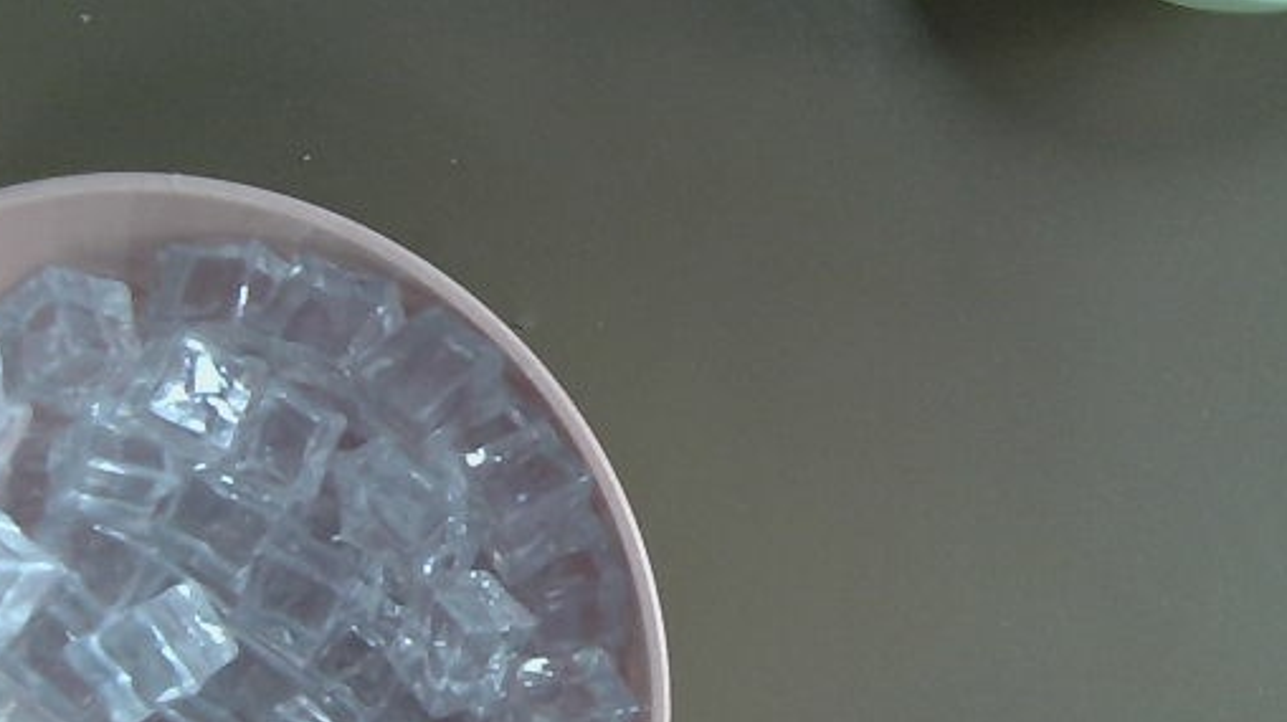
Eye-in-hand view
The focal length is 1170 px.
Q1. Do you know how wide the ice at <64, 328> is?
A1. approx. 2.8 centimetres

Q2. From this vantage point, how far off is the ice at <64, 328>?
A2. approx. 24.9 centimetres

